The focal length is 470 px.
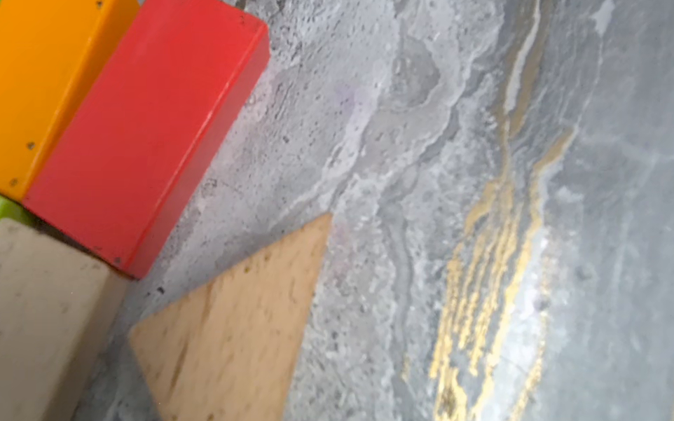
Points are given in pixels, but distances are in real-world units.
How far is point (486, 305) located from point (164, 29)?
0.291ft

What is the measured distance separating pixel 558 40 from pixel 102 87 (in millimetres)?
103

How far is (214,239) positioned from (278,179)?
0.065 ft

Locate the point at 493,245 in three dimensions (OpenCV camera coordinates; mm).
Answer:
(31, 7, 111)

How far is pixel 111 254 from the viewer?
8.8 centimetres

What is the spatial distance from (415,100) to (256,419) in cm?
7.6

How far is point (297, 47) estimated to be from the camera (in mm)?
118

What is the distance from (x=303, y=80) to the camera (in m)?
0.116

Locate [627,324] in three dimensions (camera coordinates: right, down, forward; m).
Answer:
(0.055, 0.022, 0.109)

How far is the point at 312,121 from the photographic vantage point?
0.374 ft

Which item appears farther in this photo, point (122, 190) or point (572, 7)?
point (572, 7)

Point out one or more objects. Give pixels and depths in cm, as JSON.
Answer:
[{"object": "plain wood triangle", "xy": [229, 368], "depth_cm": 8.5}]

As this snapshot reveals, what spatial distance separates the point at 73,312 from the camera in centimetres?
8.4

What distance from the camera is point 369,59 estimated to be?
0.119 metres

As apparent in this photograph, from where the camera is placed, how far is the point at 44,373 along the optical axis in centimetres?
8.1

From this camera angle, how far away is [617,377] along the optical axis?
0.347 ft

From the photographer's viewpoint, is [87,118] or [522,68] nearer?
[87,118]
